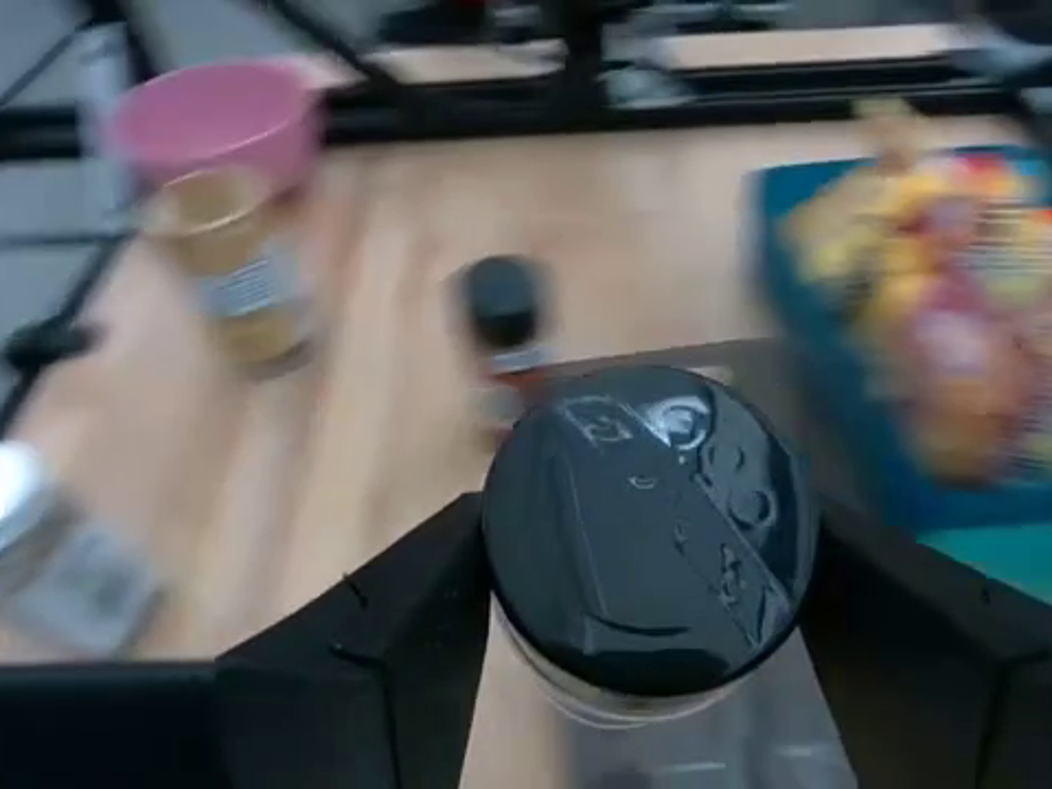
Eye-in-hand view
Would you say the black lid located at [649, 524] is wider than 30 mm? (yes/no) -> Yes
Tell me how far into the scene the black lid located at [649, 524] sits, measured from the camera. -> About 3.3 in
